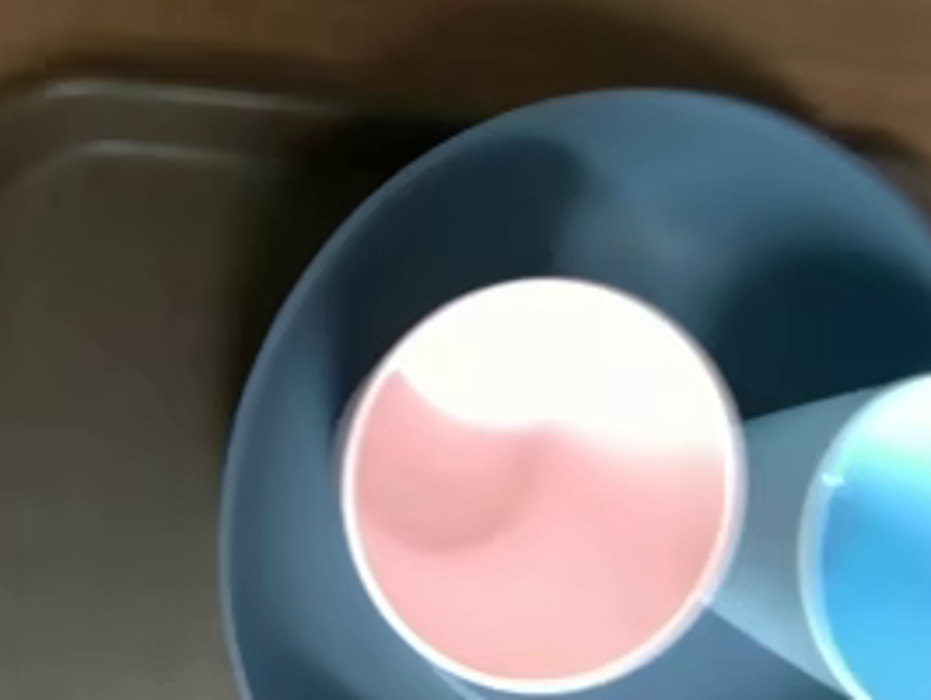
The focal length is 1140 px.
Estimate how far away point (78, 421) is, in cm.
26.9
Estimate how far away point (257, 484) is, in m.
0.246
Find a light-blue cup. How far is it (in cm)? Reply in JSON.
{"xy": [925, 554], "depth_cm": 27.1}
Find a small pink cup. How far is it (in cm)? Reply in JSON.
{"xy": [575, 379], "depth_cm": 22.7}
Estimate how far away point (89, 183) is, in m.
0.270
